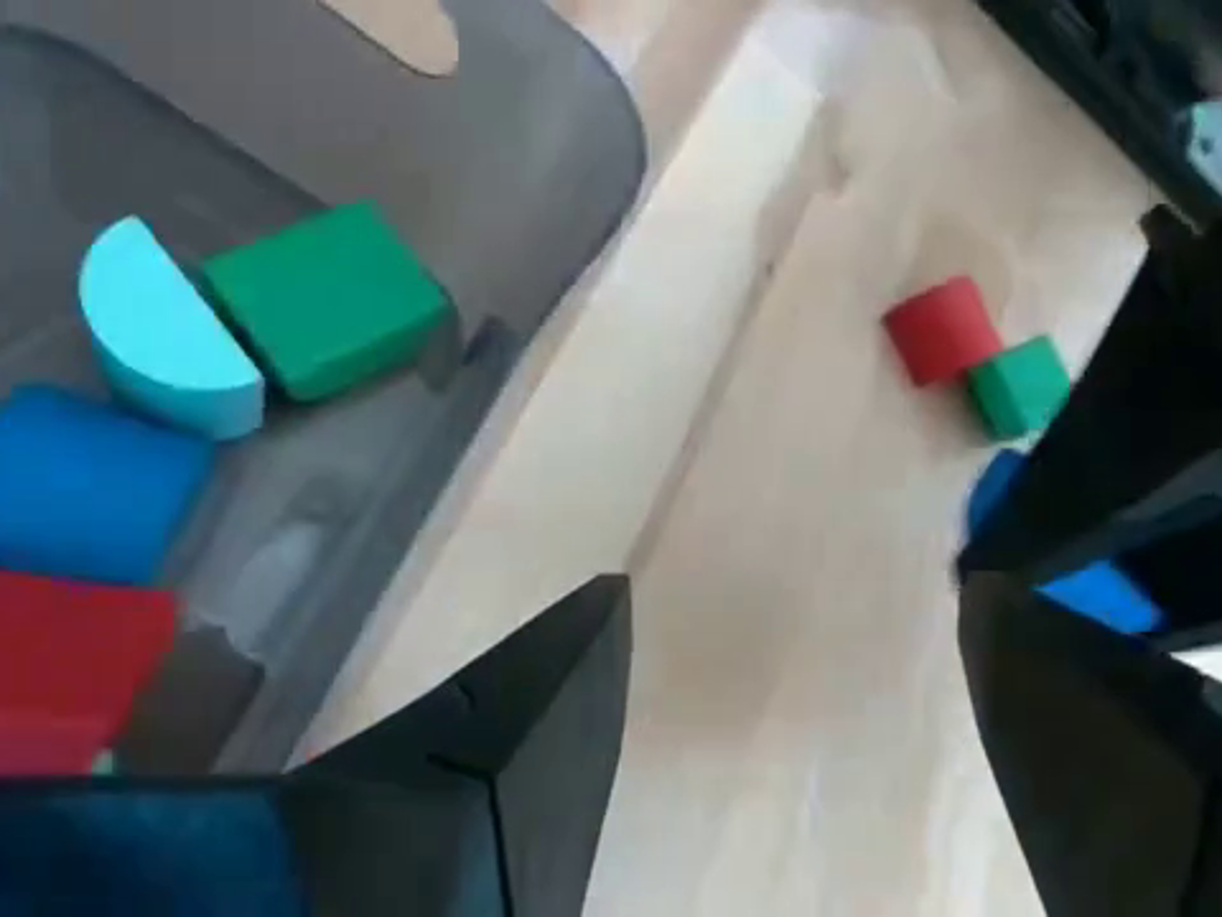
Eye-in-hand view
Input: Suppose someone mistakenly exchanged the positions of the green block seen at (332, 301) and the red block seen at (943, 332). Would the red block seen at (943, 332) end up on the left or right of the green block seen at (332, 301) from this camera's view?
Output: left
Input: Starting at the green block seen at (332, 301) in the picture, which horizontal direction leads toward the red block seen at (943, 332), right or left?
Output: right
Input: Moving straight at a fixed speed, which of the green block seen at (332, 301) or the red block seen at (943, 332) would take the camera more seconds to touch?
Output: the red block
